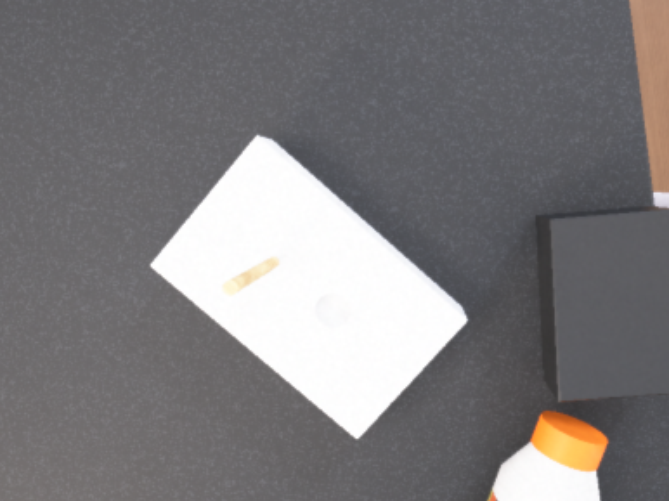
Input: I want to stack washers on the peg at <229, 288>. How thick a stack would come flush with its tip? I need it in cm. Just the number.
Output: 6.4
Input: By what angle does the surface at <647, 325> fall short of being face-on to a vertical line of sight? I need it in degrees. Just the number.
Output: 0
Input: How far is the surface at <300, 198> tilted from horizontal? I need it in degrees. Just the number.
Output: 0
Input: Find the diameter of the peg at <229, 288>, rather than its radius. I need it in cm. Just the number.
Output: 0.5
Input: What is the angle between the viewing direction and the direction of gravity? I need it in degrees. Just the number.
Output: 9
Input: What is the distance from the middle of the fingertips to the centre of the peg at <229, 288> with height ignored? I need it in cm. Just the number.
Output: 7.2
